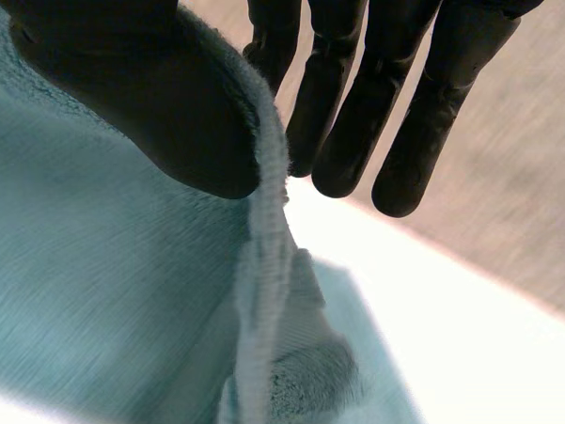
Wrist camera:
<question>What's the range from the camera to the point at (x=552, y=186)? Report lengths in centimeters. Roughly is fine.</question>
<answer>54 centimeters.</answer>
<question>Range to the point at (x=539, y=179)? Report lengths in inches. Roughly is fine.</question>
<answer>22 inches.</answer>
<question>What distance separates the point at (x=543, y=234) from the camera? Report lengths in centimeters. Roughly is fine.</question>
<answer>56 centimeters.</answer>
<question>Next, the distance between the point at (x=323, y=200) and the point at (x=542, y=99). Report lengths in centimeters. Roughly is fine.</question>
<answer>35 centimeters.</answer>
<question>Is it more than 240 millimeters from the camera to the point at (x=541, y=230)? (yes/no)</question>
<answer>Yes.</answer>
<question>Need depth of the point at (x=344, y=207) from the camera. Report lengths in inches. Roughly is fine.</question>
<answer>24 inches.</answer>
